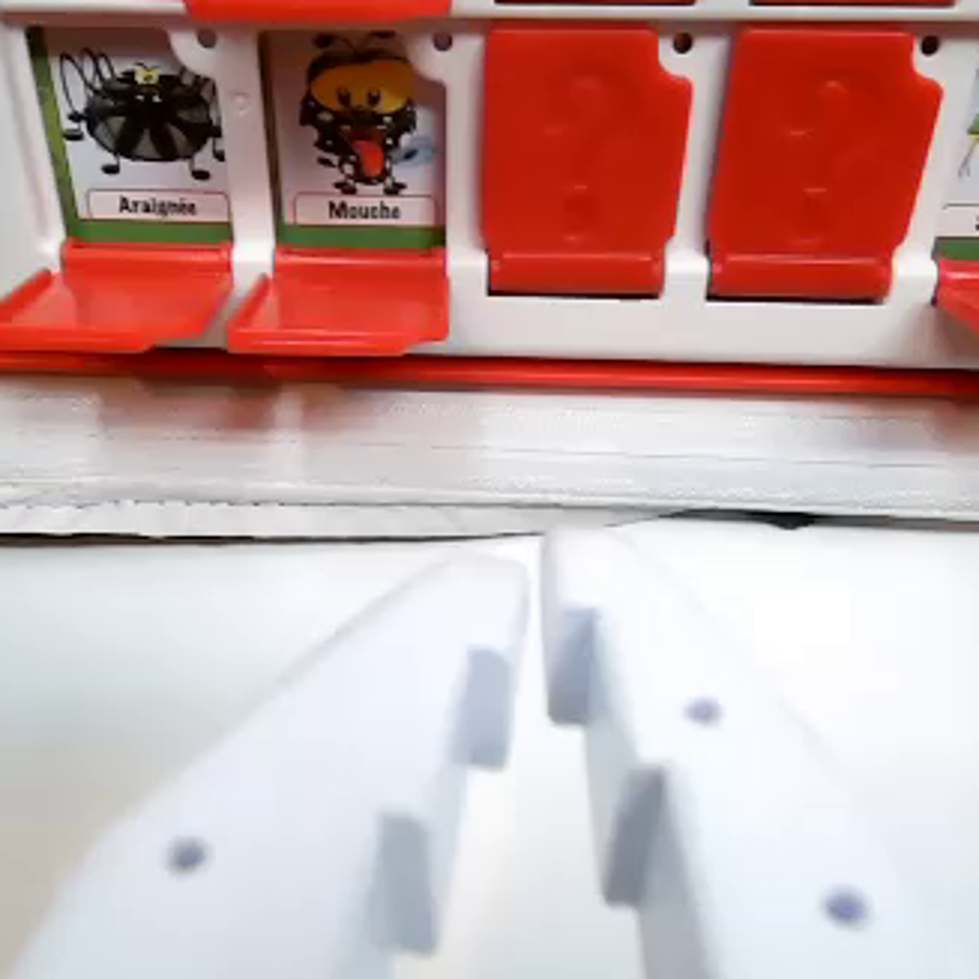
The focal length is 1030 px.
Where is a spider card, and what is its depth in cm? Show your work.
Location: (136, 148)
Endpoints: (48, 143), (221, 124)
Apparent size = √((221 − 48)² + (143 − 124)²) = 174 px
Actual size ≈ 2.7 cm
Distance from the camera = focal length × actual size / apparent size = 1030 × 2.7 / 174 = 16.0 cm
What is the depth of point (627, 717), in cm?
7.5
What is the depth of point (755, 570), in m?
0.172
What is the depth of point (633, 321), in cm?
15.5
